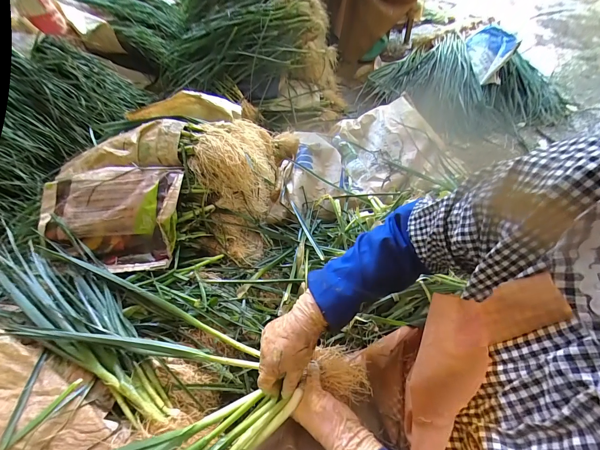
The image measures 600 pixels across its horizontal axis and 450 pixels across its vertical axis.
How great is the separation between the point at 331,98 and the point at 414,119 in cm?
44.2

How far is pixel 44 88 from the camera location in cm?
107.3

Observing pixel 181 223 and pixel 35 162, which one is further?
pixel 35 162

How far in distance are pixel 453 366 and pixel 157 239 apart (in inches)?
25.81

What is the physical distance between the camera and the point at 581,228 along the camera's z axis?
15.9cm

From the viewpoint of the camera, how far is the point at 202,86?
4.145 feet

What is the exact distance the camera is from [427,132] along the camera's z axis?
1152mm

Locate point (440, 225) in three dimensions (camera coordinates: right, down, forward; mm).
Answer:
(174, 1, 346)

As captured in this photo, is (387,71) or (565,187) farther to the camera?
(387,71)

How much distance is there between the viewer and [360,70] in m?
1.615

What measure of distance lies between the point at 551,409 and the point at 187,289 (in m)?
0.636

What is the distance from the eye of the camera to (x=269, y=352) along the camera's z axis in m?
0.398

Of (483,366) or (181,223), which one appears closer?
(483,366)

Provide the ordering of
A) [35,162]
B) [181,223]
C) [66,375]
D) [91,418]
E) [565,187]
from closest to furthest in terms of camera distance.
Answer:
[565,187] → [91,418] → [66,375] → [181,223] → [35,162]

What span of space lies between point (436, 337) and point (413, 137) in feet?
3.149

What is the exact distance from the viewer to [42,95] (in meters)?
1.089

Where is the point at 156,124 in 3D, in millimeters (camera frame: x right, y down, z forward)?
(-414, -291, 806)

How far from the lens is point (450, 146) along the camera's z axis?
1.235 meters

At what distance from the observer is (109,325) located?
21.80 inches

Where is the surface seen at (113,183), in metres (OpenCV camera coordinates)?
(-0.483, -0.106, 0.719)

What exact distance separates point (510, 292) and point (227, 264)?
632 millimetres

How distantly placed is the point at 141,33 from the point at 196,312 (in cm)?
147.2

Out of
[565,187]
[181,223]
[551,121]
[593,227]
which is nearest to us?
[593,227]
